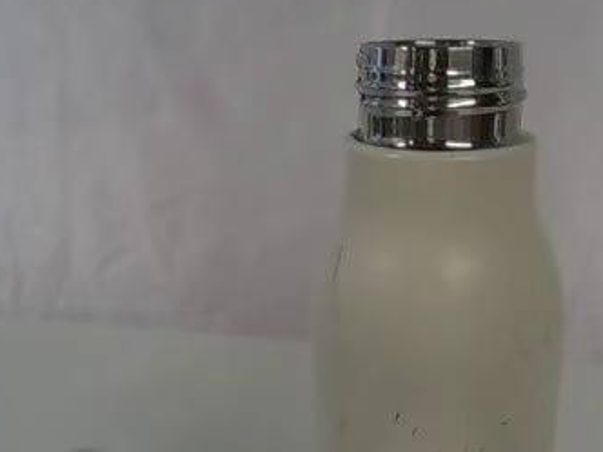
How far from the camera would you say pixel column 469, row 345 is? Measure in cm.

15.2 cm from the camera.

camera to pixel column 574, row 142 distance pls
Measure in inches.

19.1 in or so.

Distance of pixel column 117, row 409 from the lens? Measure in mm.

About 451 mm from the camera.

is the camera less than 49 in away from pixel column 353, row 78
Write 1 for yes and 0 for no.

1

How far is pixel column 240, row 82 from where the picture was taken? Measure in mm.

I'd estimate 550 mm.

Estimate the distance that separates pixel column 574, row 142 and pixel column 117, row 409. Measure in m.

Looks like 0.351 m.

